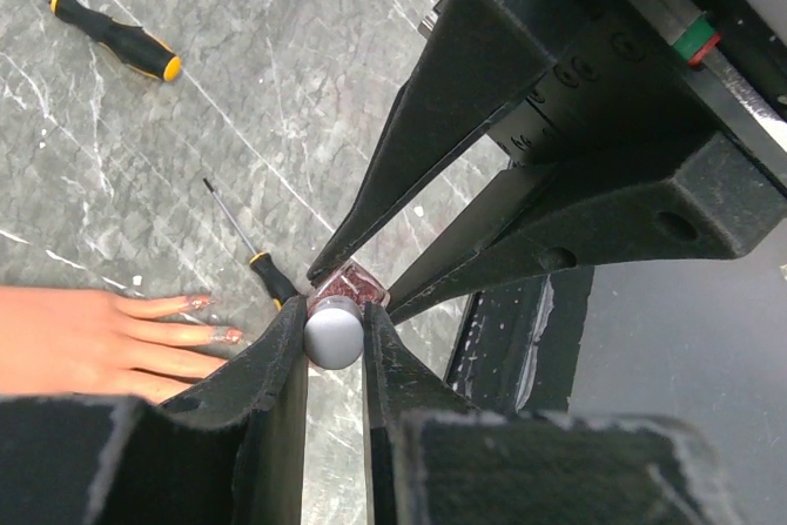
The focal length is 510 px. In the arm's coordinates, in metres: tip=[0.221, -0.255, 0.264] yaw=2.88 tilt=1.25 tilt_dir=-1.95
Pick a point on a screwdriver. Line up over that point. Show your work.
Screwdriver: at (136, 47)
Going straight down, the gripper lands at: (341, 312)
Error right in the picture ≈ -0.104 m
Error up in the picture ≈ 0.241 m
Picture right, in the arm's axes = (cos(yaw), sin(yaw)) = (cos(2.88), sin(2.88)) = (-0.966, 0.259)
Picture up, in the arm's axes = (-sin(yaw), cos(yaw)) = (-0.259, -0.966)
Move = error right × picture right + error up × picture up = -0.104 × (-0.966, 0.259) + 0.241 × (-0.259, -0.966) = (0.038, -0.260) m
New position = tip + move = (0.221, -0.255) + (0.038, -0.260) = (0.259, -0.515) m
Length of the move = √(0.038² + (-0.260)²) = 0.263 m
Lined up before the move (within 0.02 m)? 0.263 ≥ 0.02, so no
